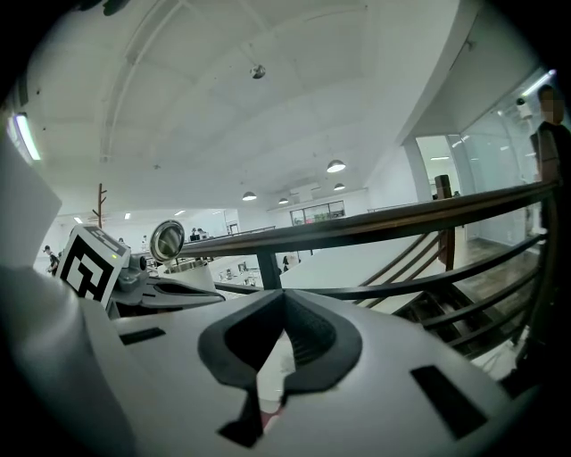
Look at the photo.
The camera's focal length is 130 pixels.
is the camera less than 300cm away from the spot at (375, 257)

Yes.

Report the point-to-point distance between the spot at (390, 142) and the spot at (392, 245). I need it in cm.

The vector from the spot at (390, 142) to the spot at (392, 245) has a length of 215cm.

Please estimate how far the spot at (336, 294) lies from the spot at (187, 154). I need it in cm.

The direct distance between the spot at (336, 294) and the spot at (187, 154) works out to 464cm.

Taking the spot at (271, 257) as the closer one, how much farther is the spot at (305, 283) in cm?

The range offset of the spot at (305, 283) beyond the spot at (271, 257) is 155cm.

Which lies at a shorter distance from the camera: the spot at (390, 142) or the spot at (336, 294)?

From the camera's viewpoint, the closer of the spot at (390, 142) and the spot at (336, 294) is the spot at (336, 294).

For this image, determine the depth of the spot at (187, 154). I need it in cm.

The image puts the spot at (187, 154) at a depth of 310cm.

